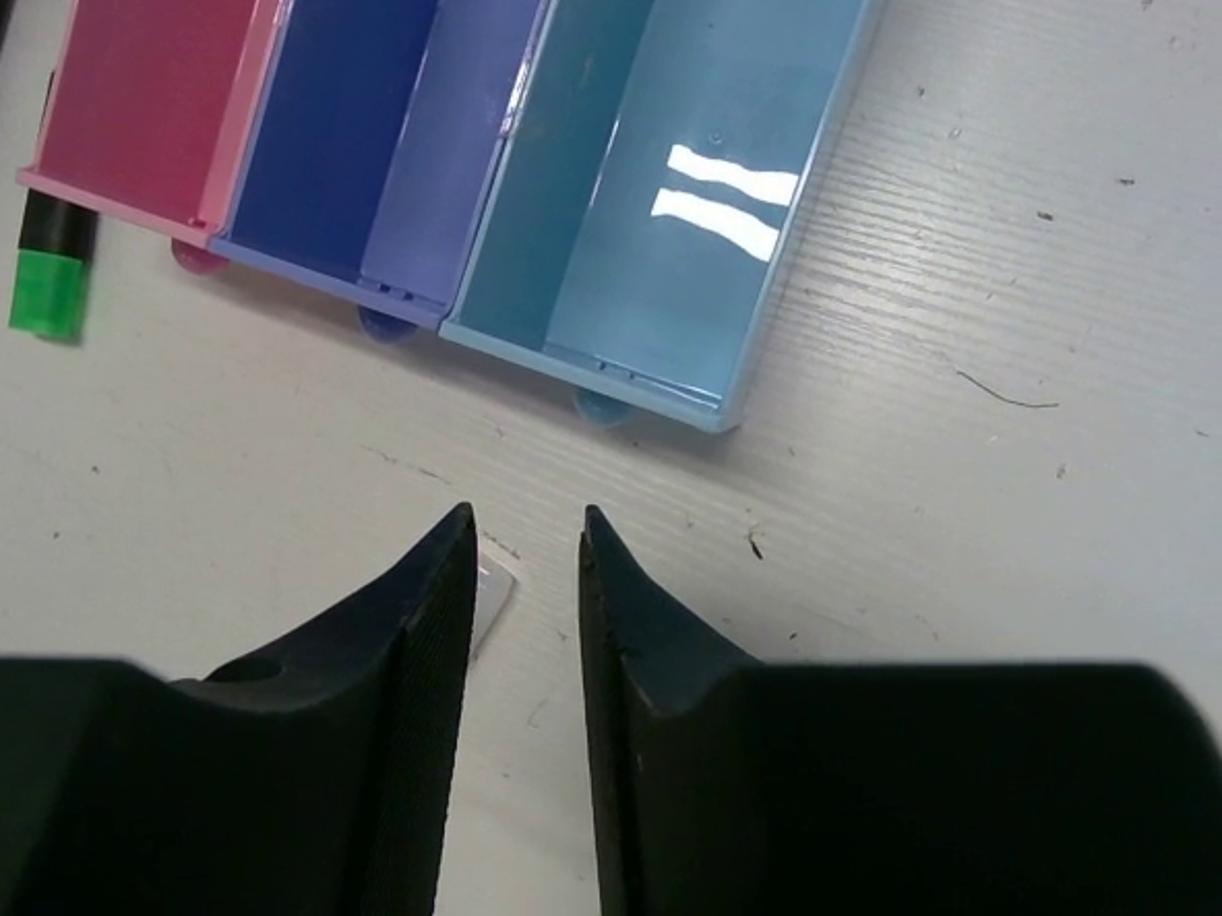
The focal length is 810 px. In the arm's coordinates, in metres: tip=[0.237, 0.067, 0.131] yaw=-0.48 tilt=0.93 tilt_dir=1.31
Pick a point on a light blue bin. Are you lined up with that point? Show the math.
Light blue bin: pixel (687, 94)
Spot straight below the gripper: (645, 486)
Gap right in the picture ≈ 0.014 m
Gap up in the picture ≈ 0.125 m
Picture right, in the arm's axes = (cos(yaw), sin(yaw)) = (cos(-0.48), sin(-0.48)) = (0.887, -0.462)
Picture up, in the arm's axes = (-sin(yaw), cos(yaw)) = (0.462, 0.887)
Move = gap right · picture right + gap up · picture up = 0.014 · (0.887, -0.462) + 0.125 · (0.462, 0.887) = (0.070, 0.104) m
Target = tip + move = (0.237, 0.067) + (0.070, 0.104) = (0.307, 0.171) m
Distance to move = √(0.070² + 0.104²) = 0.125 m
Lined up (within 0.02 m)? 0.125 ≥ 0.02, so no
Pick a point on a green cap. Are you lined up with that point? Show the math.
Green cap: pixel (52, 280)
Spot straight below the gripper: (645, 486)
Gap right in the picture ≈ -0.234 m
Gap up in the picture ≈ 0.075 m
Picture right, in the arm's axes = (cos(yaw), sin(yaw)) = (cos(-0.48), sin(-0.48)) = (0.887, -0.462)
Picture up, in the arm's axes = (-sin(yaw), cos(yaw)) = (0.462, 0.887)
Move = gap right · picture right + gap up · picture up = -0.234 · (0.887, -0.462) + 0.075 · (0.462, 0.887) = (-0.173, 0.175) m
Target = tip + move = (0.237, 0.067) + (-0.173, 0.175) = (0.064, 0.242) m
Distance to move = √((-0.173)² + 0.175²) = 0.246 m
Lined up (within 0.02 m)? 0.246 ≥ 0.02, so no
